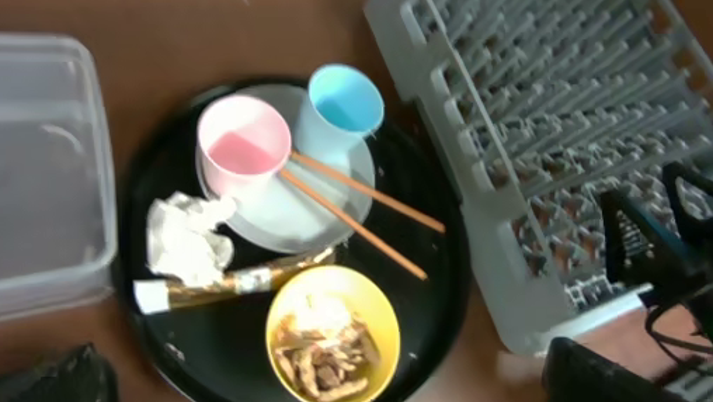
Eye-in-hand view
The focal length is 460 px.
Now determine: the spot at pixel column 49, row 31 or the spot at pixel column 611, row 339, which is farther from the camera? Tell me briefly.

the spot at pixel column 611, row 339

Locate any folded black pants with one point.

I can't see the folded black pants here.

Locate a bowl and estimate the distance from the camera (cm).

column 333, row 336, 41.6 centimeters

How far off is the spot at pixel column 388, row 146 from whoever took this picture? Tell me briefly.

Roughly 54.5 centimeters.

